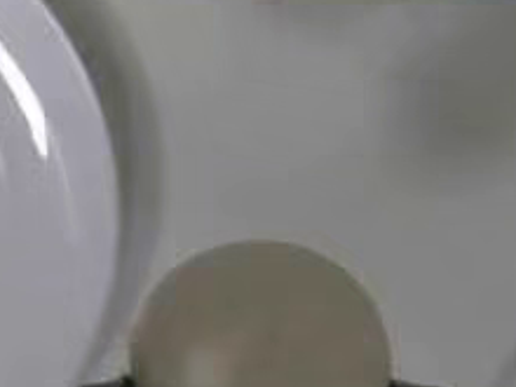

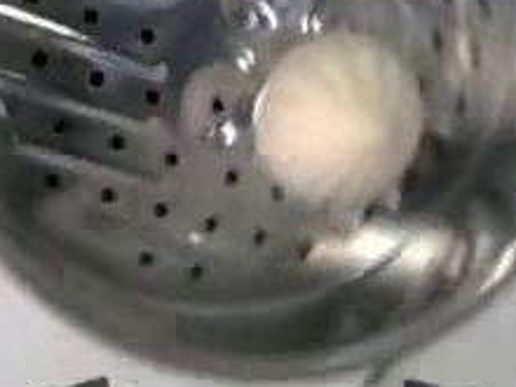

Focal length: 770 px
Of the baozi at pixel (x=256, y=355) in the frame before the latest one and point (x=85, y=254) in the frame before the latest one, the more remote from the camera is point (x=85, y=254) in the frame before the latest one.
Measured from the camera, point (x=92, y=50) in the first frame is 0.41m away.
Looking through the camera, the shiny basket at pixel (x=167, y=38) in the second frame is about 0.33m away.
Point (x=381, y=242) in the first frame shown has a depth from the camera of 0.48m.
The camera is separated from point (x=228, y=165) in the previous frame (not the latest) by 0.45m.
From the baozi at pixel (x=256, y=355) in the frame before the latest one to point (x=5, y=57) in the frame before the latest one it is 0.24m.
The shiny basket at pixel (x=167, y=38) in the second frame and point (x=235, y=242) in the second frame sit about 0.10m from each other.
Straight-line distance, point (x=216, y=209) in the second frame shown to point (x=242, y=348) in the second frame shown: 0.08m.
